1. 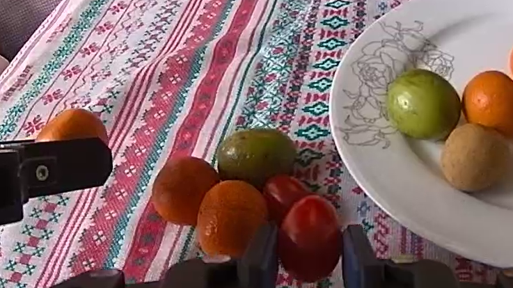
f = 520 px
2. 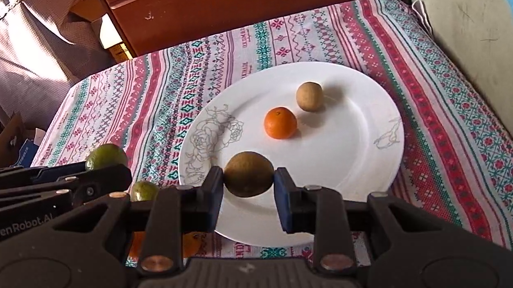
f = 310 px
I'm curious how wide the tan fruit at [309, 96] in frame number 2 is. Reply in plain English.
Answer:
About 2.6 centimetres across.
